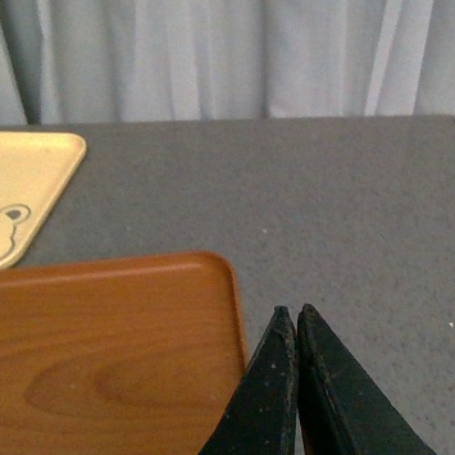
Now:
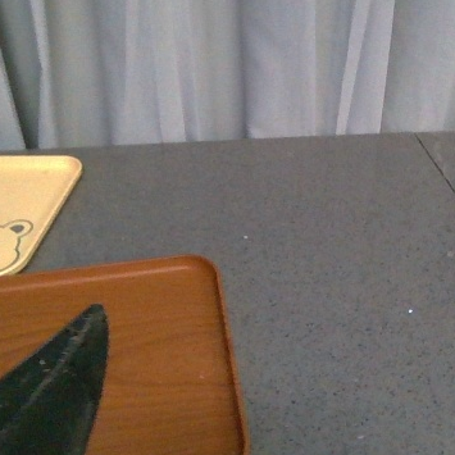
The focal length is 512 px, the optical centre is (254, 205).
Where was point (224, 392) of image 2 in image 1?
hidden
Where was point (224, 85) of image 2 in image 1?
[244, 58]
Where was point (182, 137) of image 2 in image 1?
[196, 114]
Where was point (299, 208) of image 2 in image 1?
[324, 198]
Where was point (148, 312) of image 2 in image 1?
[154, 316]
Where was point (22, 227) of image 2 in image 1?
[19, 213]
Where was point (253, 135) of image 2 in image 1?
[273, 113]
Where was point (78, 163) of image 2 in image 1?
[82, 141]
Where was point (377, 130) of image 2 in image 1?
[410, 111]
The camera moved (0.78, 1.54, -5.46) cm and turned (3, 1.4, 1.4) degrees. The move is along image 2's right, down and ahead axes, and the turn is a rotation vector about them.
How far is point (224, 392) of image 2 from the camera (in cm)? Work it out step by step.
Match in image 1: hidden, so can't triangulate
Depth by eye ≈ 36.6 cm
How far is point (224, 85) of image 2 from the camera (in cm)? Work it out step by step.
Match in image 1: (244, 58)
Lens distortion: small
With the camera's turn undone = (244, 58) rotated by (-3, -1.4, -1.4) degrees = (228, 87)
Disparity in x = 228 - 224 = 4 px, too small to triangulate
Depth by eye ≈ 67.1 cm
